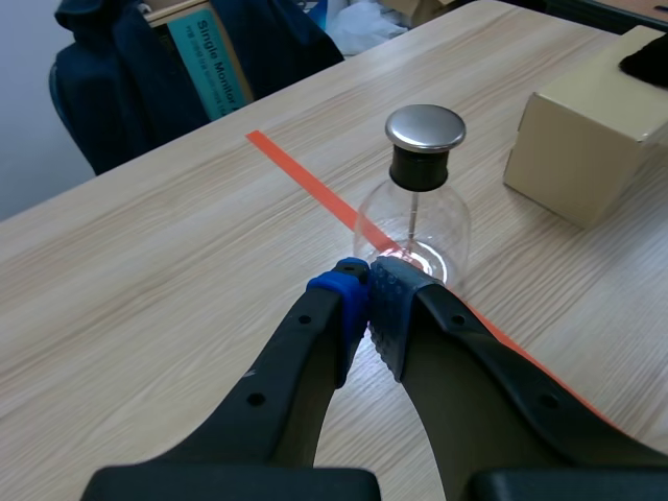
Please report the distance between the lens and the electroscope at (418,204). A rough figure will do. Say it as you would aloud.
Twenty-eight centimetres

Please report the distance between the lens and point (205,128). A rough figure will do. Say it as you would aloud.
Fifty-five centimetres

Please report the distance between the lens and point (240,284). A rough figure will do. Say it as you would aloud.
Thirty-eight centimetres

Please report the distance between the lens and point (402,128). A rough figure will do. Say it as you would aloud.
Twenty-five centimetres

Please report the distance between the lens and point (172,348). A rough figure will do. Say it as you would aloud.
Thirty-five centimetres

Please report the distance between the lens and point (248,140). A rough figure will do. Say it as you would aloud.
Fifty-two centimetres

Which is the more faraway one, point (333,146) or point (101,307)?
Point (333,146)

Between the electroscope at (418,204) and point (402,128), how far is it? A rough figure will do. Say it as you would aloud.
Six centimetres

